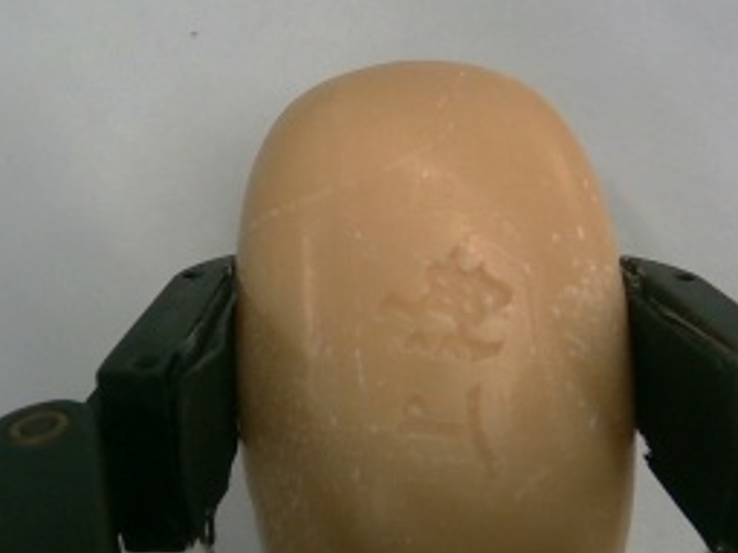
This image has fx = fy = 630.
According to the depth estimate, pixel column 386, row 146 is 7.4cm from the camera.
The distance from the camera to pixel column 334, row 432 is 7.1cm.
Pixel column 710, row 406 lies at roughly 7.1cm from the camera.
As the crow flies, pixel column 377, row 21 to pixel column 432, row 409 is 12.3cm.
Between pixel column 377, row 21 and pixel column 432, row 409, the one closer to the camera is pixel column 432, row 409.
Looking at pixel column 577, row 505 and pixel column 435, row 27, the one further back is pixel column 435, row 27.
